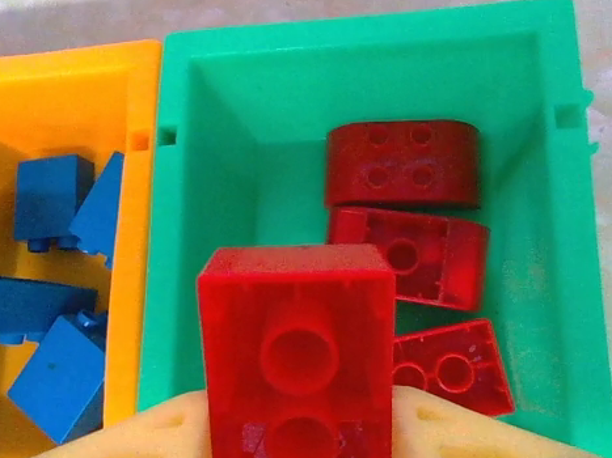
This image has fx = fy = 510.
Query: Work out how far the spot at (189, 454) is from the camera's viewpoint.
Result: 6.9 cm from the camera.
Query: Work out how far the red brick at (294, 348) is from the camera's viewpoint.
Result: 7.6 cm from the camera.
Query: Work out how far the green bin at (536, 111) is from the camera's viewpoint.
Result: 14.1 cm from the camera.
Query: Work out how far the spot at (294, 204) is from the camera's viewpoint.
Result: 22.1 cm from the camera.
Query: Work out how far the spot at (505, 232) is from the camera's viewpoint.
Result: 18.7 cm from the camera.
